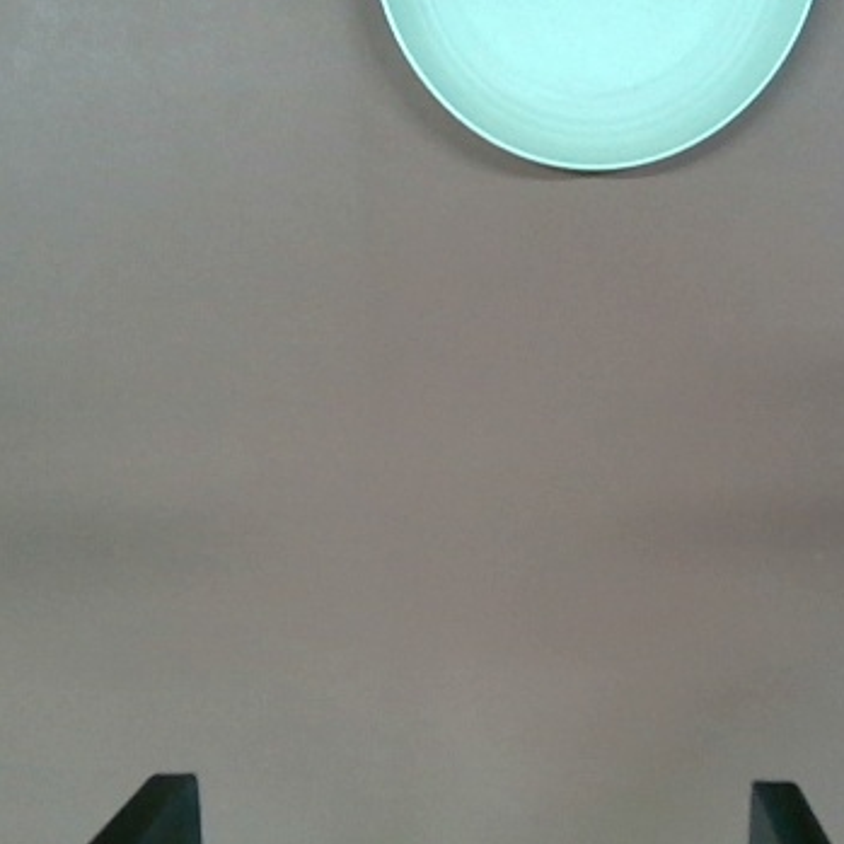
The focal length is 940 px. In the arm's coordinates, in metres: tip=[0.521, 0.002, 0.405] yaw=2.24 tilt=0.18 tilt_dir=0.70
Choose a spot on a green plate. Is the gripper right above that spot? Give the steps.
Green plate: pixel (593, 10)
Going straight down, the gripper lands at: (516, 361)
Offset right in the image ≈ 0.043 m
Offset up in the image ≈ 0.187 m
Image right, in the arm's axes = (cos(yaw), sin(yaw)) = (cos(2.24), sin(2.24)) = (-0.620, 0.784)
Image up, in the arm's axes = (-sin(yaw), cos(yaw)) = (-0.784, -0.620)
Move = offset right · image right + offset up · image up = 0.043 · (-0.620, 0.784) + 0.187 · (-0.784, -0.620) = (-0.173, -0.082) m
Goal = tip + move = (0.521, 0.002) + (-0.173, -0.082) = (0.348, -0.080) m
Distance to move = √((-0.173)² + (-0.082)²) = 0.191 m
Lined up (within 0.02 m)? 0.191 ≥ 0.02, so no
